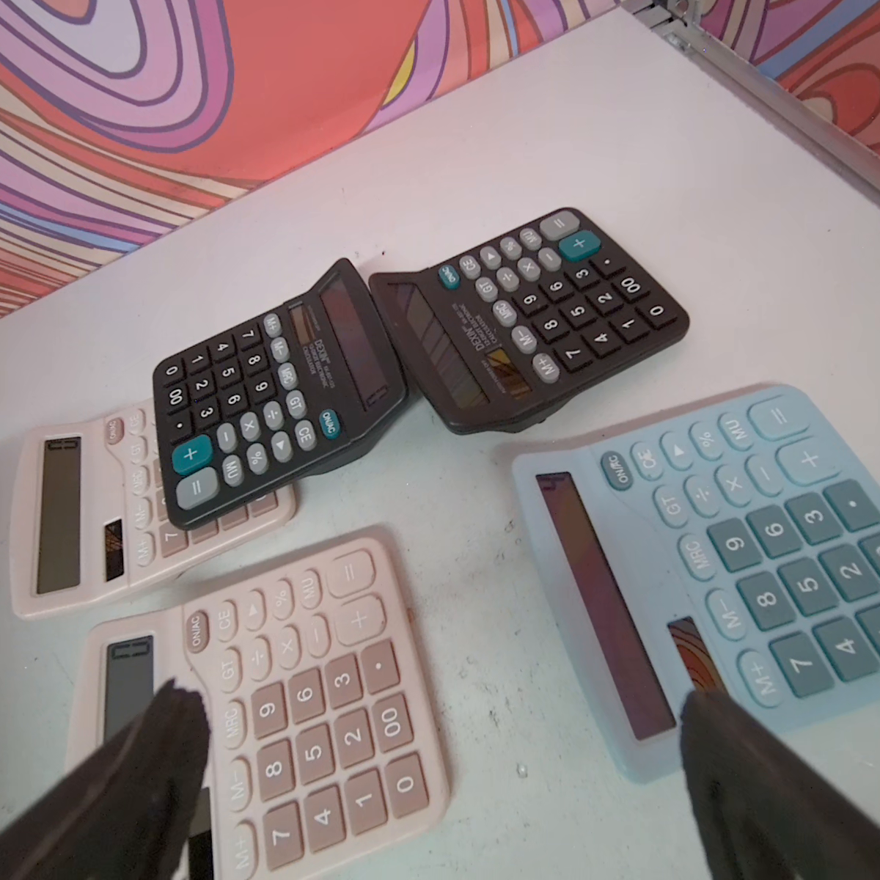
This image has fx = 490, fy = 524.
Question: Which way, right or left, would the pink calculator @ (91, 504) travel in the picture if someone kicked it straight away from the black calculator @ (266, 396)?
a. left b. right
Answer: a

Question: Counting sideways only, which of the pink calculator @ (91, 504) or the black calculator @ (266, 396) sits farther from the right side of the frame?
a. the pink calculator b. the black calculator
Answer: a

